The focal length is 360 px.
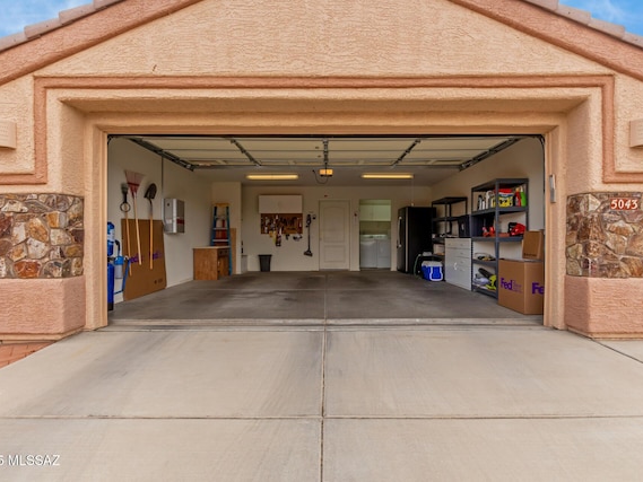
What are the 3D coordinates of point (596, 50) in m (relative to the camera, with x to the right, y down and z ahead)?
(2.56, -1.78, 3.32)

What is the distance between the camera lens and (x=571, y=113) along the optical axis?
12.0ft

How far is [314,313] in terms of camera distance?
4.51 metres

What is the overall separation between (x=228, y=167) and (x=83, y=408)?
250 inches

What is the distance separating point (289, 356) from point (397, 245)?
8.26 metres

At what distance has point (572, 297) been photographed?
11.9 feet

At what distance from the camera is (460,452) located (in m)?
1.69

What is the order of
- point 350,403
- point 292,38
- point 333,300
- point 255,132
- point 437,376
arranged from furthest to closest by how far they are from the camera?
1. point 333,300
2. point 255,132
3. point 292,38
4. point 437,376
5. point 350,403

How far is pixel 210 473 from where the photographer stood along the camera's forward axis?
155cm

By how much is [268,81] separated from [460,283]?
5489mm

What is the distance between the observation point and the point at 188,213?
8172mm

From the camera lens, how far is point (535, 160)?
540 cm

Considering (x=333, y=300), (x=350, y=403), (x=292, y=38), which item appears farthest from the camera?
(x=333, y=300)

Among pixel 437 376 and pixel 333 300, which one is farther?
pixel 333 300

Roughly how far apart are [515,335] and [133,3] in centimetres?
489

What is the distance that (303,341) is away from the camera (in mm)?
3400

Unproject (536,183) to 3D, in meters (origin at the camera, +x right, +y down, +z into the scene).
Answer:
(3.24, -0.87, 5.39)

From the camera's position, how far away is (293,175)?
8842 millimetres

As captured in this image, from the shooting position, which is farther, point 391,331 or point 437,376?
point 391,331

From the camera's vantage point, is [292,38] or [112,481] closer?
[112,481]

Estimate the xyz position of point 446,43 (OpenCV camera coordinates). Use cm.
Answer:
(119, -188, 340)

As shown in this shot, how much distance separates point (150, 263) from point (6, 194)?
9.82 ft

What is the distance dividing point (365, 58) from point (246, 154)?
3.63m
